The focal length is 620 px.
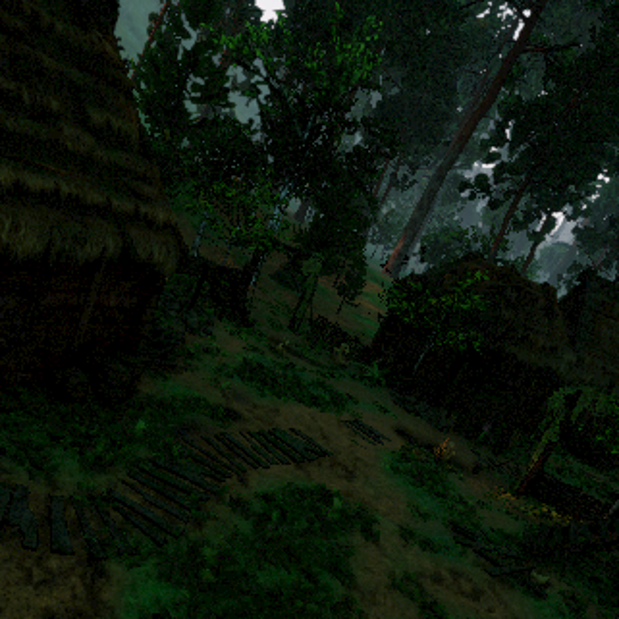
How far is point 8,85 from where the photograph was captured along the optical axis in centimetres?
1147

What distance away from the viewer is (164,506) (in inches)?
407

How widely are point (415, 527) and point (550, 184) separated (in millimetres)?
57894

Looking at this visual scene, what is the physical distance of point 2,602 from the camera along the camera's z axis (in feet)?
22.4

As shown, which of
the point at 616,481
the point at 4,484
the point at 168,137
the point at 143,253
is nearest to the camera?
the point at 4,484

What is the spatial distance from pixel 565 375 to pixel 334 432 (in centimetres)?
1626

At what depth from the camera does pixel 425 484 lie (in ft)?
55.0

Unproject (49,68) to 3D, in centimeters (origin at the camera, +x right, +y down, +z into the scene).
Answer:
(-508, -449, 1270)

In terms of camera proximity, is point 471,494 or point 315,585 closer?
point 315,585

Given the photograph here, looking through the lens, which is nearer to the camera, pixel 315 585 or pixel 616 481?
pixel 315 585

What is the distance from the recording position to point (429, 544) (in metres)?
13.3

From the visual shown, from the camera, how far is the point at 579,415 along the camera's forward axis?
31086mm

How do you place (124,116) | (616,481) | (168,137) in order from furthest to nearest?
(168,137), (616,481), (124,116)

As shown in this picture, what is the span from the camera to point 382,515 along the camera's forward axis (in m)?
14.0

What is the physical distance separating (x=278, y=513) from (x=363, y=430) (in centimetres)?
818

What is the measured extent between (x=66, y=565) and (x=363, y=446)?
433 inches

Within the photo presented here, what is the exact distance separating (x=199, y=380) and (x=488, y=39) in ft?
232

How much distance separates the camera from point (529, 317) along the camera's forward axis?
28754mm

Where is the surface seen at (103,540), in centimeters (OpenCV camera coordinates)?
(-314, 352, 869)

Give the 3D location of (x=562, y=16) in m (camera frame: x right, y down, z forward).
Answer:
(27.88, -31.49, 79.43)

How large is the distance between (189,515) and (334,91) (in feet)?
92.7

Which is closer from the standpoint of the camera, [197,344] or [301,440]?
[301,440]

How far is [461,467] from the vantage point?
2009cm
